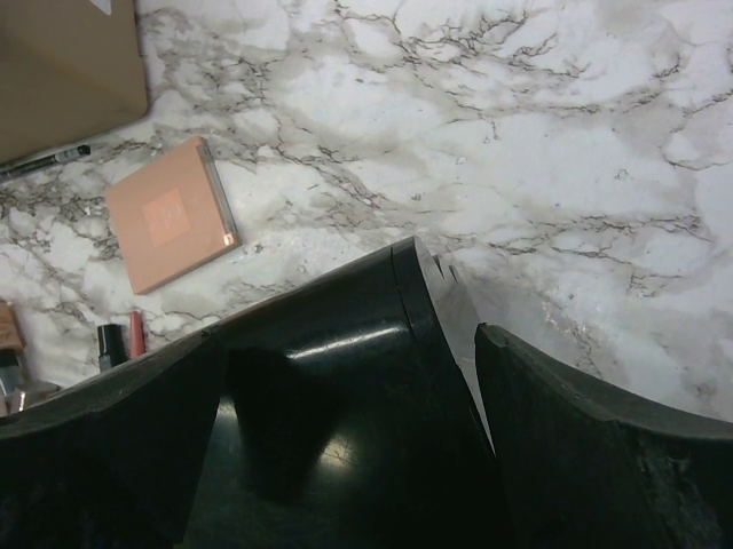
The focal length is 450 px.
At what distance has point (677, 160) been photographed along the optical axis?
10.95 inches

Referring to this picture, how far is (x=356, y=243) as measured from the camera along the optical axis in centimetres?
33.5

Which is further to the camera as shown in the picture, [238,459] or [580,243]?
[580,243]

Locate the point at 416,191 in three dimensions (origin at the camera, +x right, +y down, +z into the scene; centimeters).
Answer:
(3.3, -6.2, 32.5)

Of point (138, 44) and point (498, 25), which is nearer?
point (498, 25)

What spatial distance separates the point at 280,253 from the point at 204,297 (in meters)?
0.077

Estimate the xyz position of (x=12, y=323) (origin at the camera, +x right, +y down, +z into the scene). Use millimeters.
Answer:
(-335, 42, 415)

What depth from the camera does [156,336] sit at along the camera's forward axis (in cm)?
38.1

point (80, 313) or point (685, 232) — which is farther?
point (80, 313)

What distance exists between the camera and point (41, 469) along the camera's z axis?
0.213 ft

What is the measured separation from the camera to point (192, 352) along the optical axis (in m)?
0.121

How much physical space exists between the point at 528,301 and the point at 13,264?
0.477 m

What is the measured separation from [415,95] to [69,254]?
34.5 centimetres

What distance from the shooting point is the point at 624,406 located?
3.09 inches

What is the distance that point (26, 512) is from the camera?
0.206 ft

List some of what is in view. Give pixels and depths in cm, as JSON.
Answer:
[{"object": "tan case", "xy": [63, 63], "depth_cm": 31.0}, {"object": "glossy black box", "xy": [333, 447], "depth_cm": 15.0}, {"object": "square copper-pink compact", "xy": [173, 227], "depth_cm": 36.9}]

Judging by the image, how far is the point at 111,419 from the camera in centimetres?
8.2

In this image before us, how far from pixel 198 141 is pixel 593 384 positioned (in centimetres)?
35.9
